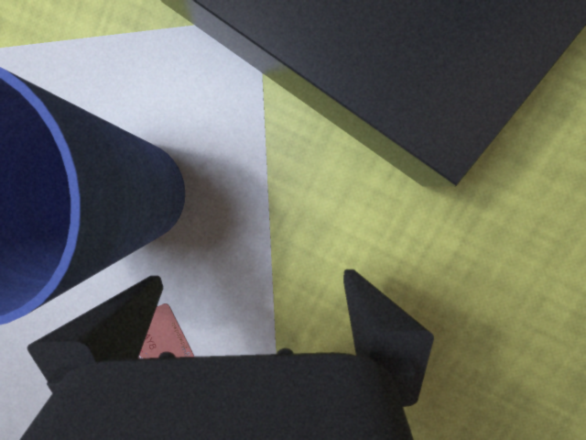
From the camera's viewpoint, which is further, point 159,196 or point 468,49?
point 159,196

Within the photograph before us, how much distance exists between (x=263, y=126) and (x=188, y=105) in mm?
48

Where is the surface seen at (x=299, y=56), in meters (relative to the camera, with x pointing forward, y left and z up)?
(0.125, -0.003, 0.067)

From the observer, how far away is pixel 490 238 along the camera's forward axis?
0.170 meters

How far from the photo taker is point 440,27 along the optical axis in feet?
0.386

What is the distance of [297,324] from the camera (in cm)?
18.9

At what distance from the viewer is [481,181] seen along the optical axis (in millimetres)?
167

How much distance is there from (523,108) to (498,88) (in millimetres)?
61

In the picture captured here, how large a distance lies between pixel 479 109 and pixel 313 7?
77 mm

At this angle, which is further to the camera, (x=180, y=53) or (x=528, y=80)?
(x=180, y=53)

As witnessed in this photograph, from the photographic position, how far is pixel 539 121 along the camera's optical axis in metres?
0.160

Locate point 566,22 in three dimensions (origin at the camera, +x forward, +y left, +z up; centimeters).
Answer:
(11.2, -10.0, 7.3)

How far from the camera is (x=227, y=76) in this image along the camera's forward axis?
0.178 metres

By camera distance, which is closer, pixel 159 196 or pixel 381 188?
pixel 159 196

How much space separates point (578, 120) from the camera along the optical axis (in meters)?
0.158

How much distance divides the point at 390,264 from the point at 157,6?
20.4 cm

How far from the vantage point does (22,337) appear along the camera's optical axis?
21.6 centimetres
